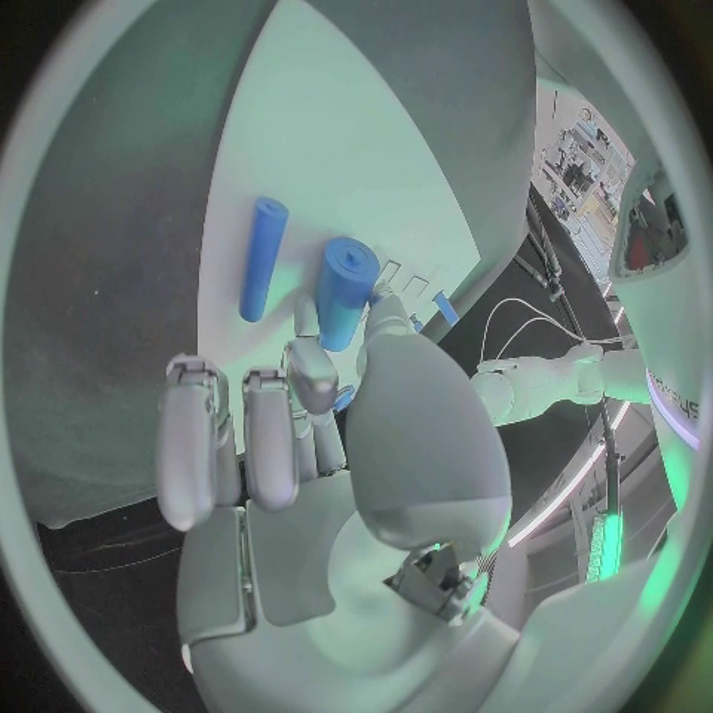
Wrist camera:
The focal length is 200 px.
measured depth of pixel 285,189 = 75 mm
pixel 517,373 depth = 323 mm
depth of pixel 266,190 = 70 mm
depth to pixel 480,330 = 636 mm
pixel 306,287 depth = 127 mm
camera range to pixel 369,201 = 104 mm
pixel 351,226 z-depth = 111 mm
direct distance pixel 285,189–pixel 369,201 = 51 mm
